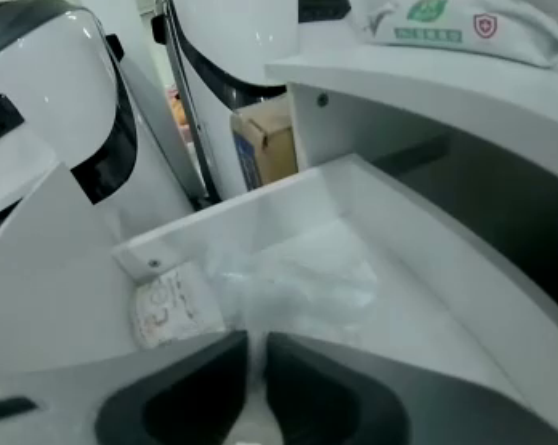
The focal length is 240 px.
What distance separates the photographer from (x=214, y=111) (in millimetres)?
592

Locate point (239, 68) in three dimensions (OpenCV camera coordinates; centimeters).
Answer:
(-8.5, -34.8, 48.3)

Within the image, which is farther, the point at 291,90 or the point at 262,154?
the point at 262,154

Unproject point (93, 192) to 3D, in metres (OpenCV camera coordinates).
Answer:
(-0.408, -0.065, 0.450)

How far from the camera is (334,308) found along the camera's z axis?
0.226 m

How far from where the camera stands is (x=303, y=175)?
26.8 centimetres

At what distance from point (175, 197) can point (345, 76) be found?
26.24 inches

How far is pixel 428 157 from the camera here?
36.2cm

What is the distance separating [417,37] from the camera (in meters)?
0.170

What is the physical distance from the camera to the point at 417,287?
223mm

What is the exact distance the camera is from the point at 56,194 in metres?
0.156

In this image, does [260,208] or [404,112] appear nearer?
[260,208]

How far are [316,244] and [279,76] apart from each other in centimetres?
18.8

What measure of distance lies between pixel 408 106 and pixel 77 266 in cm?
24.5

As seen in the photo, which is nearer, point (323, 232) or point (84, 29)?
point (323, 232)

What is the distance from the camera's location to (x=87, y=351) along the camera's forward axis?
0.452 feet

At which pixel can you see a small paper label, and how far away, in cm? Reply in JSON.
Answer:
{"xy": [167, 304], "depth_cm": 21.5}

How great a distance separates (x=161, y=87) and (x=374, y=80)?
121.5 cm
